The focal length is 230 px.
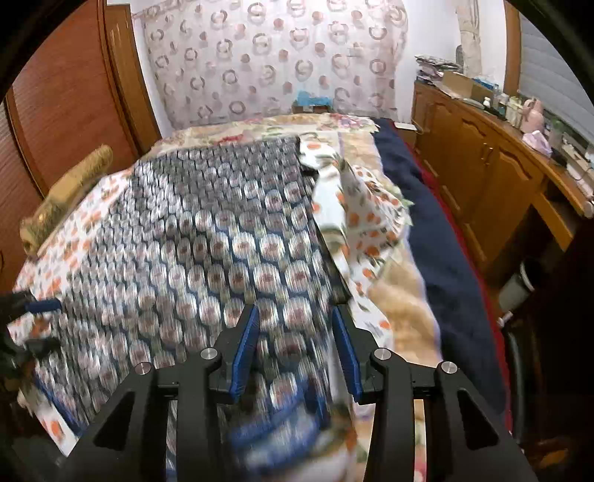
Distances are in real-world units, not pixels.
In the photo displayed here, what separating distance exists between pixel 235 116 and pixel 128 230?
2.16 metres

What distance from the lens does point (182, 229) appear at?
7.48 inches

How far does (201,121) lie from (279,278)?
2.42 metres

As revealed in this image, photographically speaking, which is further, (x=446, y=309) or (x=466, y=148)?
(x=466, y=148)

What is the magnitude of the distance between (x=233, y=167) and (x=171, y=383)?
0.805 ft

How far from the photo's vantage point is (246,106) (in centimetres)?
181.5

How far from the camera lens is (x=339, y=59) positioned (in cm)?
140.1

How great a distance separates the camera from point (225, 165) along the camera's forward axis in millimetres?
260

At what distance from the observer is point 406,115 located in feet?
5.51

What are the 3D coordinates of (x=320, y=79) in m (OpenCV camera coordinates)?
(0.205, -1.503, 1.578)

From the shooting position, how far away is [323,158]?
0.25 m

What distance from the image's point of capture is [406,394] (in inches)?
2.17

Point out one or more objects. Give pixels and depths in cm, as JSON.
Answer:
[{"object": "dark blue blanket", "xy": [438, 237], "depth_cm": 53.2}, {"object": "patterned curtain", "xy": [267, 55], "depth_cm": 142.8}, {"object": "garment", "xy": [208, 241], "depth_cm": 17.6}]

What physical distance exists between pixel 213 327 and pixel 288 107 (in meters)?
2.17

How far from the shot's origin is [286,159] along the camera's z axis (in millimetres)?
253

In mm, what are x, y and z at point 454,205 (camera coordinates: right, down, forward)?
(1038, -318, 1247)

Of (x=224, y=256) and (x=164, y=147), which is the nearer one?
(x=224, y=256)

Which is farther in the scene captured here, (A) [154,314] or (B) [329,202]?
(B) [329,202]
